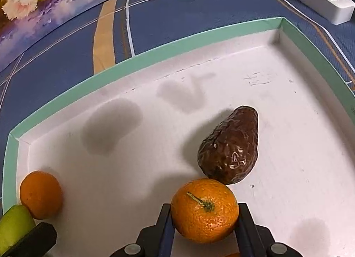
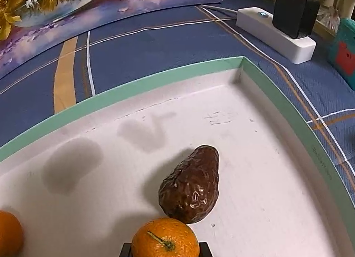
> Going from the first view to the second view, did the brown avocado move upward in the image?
no
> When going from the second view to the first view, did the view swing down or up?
down
